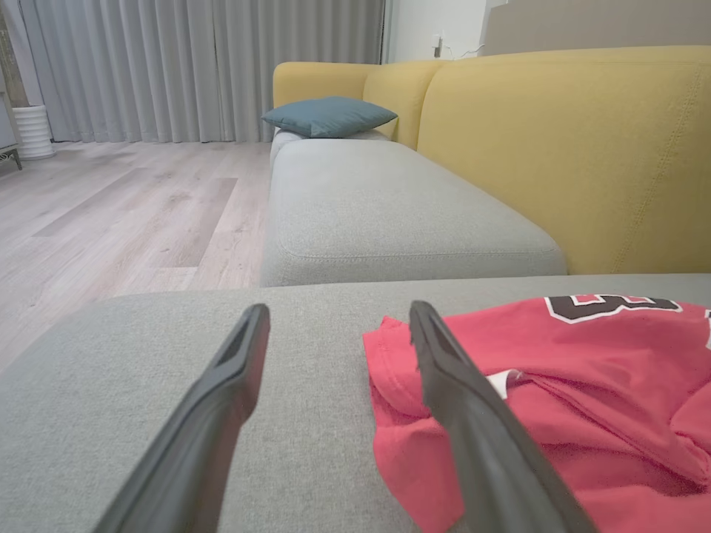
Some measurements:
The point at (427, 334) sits 9.0 cm from the camera.
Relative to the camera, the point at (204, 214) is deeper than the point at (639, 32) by 76.5 cm.
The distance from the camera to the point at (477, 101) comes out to 111.3 cm.
